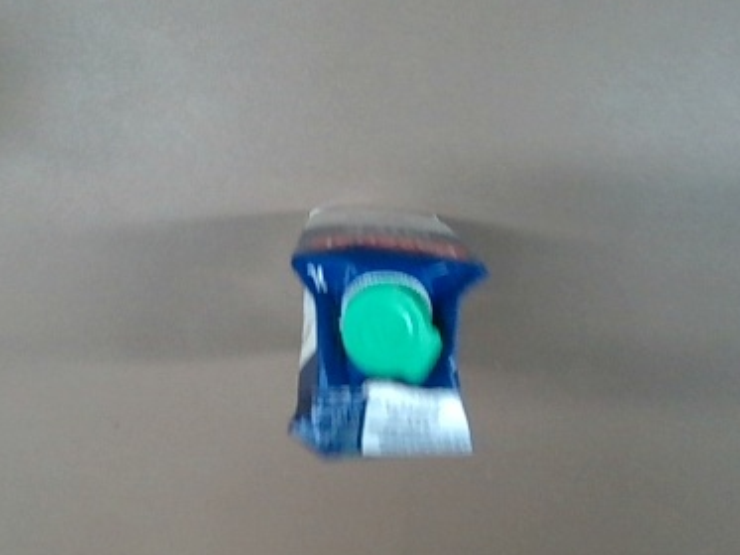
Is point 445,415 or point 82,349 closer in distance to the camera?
point 445,415

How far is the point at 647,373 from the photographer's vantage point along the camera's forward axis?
481mm

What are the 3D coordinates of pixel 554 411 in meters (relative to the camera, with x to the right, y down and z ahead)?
(0.114, 0.084, 0.483)

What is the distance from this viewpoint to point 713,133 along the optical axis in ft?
1.50

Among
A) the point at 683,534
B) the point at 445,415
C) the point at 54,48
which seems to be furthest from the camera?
the point at 683,534

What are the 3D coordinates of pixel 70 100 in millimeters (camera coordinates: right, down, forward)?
(-172, -101, 439)

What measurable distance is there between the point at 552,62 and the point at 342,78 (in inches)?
4.57

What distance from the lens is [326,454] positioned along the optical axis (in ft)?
0.89

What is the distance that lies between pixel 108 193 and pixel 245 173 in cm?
8.2

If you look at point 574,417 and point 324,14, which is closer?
point 324,14

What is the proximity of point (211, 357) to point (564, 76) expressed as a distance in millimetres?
261

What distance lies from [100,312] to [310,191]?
5.83 inches

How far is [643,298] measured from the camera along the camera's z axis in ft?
1.55

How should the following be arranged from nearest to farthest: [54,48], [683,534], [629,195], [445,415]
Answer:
1. [445,415]
2. [54,48]
3. [629,195]
4. [683,534]

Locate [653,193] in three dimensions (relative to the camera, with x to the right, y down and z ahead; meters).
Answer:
(0.162, -0.047, 0.463)

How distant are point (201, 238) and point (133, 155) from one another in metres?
0.06

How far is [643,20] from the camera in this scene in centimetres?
44.7

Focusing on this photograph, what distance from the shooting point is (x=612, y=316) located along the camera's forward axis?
1.555ft

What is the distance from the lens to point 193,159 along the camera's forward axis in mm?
448

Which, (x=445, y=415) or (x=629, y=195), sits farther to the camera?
(x=629, y=195)

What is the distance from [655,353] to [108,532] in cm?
36.9

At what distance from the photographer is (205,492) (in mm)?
484

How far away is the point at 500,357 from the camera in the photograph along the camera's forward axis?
1.561 feet
